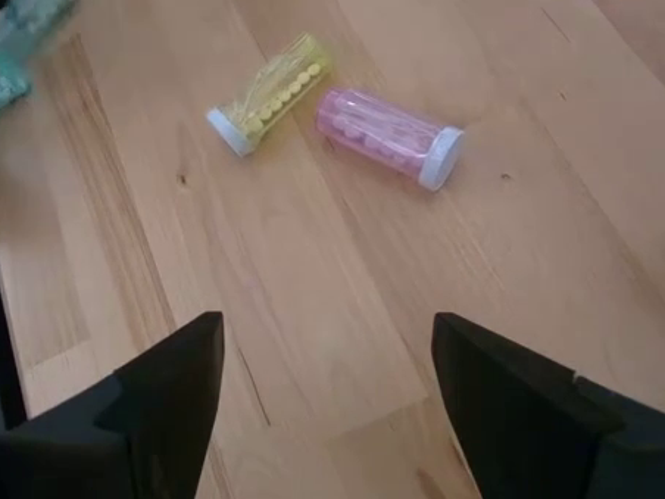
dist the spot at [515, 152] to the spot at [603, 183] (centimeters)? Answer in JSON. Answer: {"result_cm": 4}
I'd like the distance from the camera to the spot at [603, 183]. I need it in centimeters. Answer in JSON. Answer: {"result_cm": 20}
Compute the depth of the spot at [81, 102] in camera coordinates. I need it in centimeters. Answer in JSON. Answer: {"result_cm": 27}
